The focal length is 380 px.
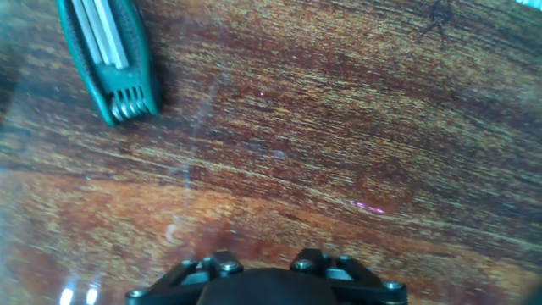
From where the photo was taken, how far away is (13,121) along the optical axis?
0.866 feet

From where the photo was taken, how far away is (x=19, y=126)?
26.5cm

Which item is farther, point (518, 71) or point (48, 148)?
point (518, 71)

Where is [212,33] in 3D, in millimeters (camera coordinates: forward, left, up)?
(269, 42, 81)

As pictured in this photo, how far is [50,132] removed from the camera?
26.7 cm

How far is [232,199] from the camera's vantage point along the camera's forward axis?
0.286m

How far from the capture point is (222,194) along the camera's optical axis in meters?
0.285

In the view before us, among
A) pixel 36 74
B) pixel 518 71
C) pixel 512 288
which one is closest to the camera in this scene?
pixel 36 74

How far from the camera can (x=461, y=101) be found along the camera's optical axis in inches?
11.50

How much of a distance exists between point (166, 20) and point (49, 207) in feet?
0.510

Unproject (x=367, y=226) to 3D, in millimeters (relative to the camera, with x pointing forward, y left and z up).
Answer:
(299, -73, -61)

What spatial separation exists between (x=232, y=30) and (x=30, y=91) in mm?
144

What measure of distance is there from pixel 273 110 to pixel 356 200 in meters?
0.094

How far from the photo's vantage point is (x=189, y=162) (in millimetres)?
279

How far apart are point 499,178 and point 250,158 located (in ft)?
0.648

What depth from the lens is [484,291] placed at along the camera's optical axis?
1.039ft

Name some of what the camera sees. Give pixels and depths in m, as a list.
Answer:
- dark green-striped clip (110, 58): 0.248 m

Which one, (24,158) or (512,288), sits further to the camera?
(512,288)
